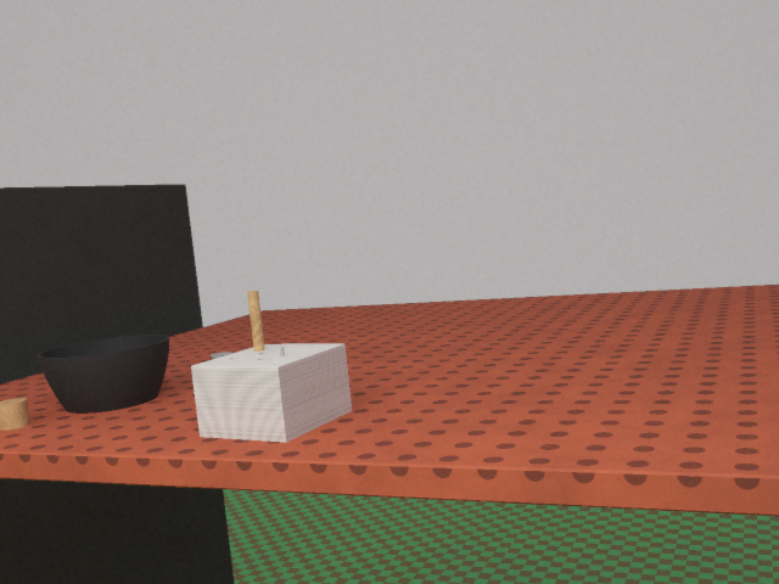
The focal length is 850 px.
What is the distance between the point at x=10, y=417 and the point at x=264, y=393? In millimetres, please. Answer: 369 millimetres.
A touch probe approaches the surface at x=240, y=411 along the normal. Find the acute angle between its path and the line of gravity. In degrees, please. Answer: 90 degrees.
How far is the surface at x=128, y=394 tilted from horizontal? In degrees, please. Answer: 67 degrees.
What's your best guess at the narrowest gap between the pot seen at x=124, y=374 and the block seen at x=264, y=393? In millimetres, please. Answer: 175 millimetres.
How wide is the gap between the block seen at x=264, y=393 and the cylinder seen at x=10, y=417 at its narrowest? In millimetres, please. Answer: 271 millimetres.
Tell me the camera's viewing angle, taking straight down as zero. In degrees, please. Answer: 84 degrees.
